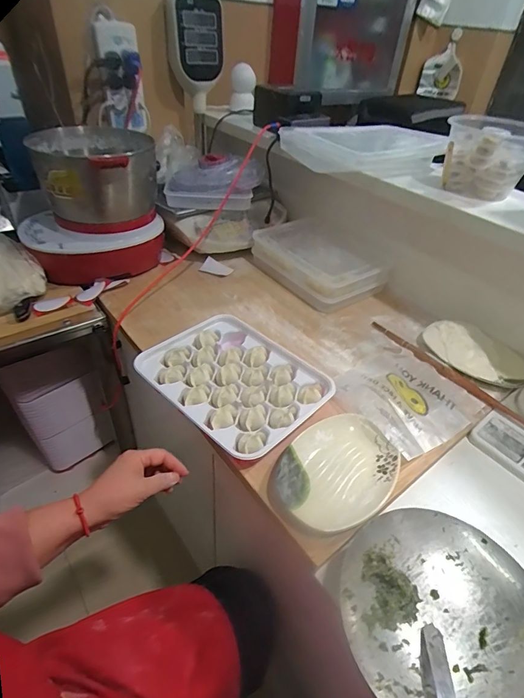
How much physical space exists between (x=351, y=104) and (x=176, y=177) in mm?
1280

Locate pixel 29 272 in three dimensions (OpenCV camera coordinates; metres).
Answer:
(-0.457, -0.150, 0.769)

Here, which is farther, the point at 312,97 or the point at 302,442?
the point at 312,97

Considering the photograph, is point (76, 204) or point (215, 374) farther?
point (76, 204)

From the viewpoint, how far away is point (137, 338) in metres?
0.79

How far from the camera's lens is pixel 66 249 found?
79.9 centimetres

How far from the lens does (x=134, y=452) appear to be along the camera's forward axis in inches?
19.65

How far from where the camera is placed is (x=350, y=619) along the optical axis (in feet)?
1.31

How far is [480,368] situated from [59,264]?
34.09 inches

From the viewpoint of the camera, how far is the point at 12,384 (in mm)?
884

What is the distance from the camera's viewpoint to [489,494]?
56.5cm

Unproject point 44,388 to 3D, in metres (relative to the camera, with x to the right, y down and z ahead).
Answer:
(-0.520, 0.095, 0.929)

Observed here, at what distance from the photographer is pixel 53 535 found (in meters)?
0.43

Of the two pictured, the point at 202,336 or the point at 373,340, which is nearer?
the point at 202,336

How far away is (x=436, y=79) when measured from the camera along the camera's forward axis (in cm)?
190.3

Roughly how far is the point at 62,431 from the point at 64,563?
1.354ft

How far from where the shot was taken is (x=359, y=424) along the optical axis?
59.4 centimetres

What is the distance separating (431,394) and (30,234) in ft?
2.85

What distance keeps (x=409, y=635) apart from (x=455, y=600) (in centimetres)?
7.3

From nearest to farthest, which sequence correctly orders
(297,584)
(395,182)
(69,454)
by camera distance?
(395,182), (297,584), (69,454)

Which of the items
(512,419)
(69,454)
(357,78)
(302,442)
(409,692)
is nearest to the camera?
(409,692)

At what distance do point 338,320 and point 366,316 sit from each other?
0.07 meters

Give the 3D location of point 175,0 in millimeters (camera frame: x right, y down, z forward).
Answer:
(-194, -785, 887)
